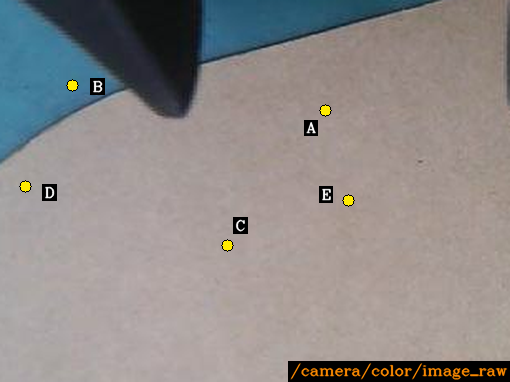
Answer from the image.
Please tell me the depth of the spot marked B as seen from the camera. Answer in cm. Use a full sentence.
Seen from the camera, the spot marked B lies at a depth of 21.2 centimetres.
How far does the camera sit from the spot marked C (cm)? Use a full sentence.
The distance from the camera to the spot marked C is 21.8 centimetres.
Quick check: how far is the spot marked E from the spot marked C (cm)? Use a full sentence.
The straight-line distance between the spot marked E and the spot marked C is 3.4 centimetres.
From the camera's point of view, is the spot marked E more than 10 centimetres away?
yes
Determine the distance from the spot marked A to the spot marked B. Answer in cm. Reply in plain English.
Straight-line distance, the spot marked A to the spot marked B: 6.2 centimetres.
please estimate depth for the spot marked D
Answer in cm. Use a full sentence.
The spot marked D is at a depth of 21.7 centimetres.
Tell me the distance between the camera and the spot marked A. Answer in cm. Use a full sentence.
The distance between the lens and the spot marked A is 20.9 centimetres.
